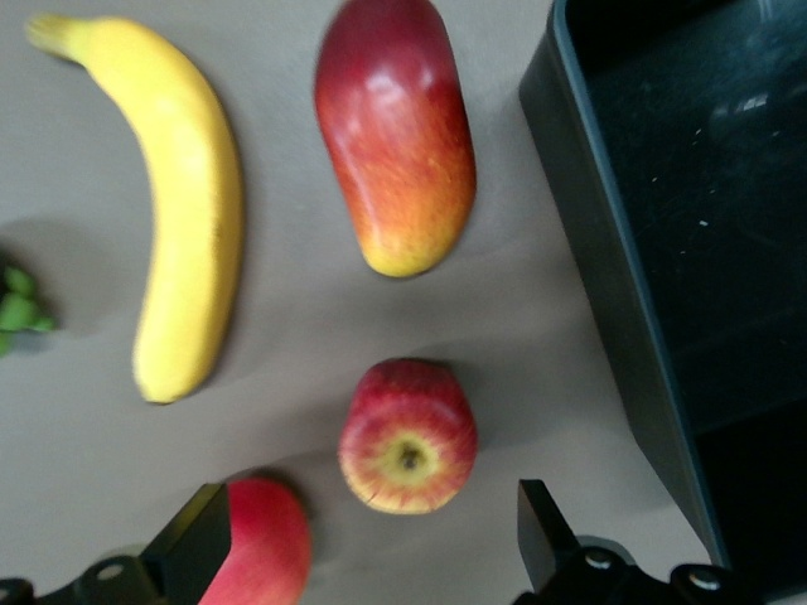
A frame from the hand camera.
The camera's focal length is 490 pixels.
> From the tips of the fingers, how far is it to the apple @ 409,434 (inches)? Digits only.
2.3
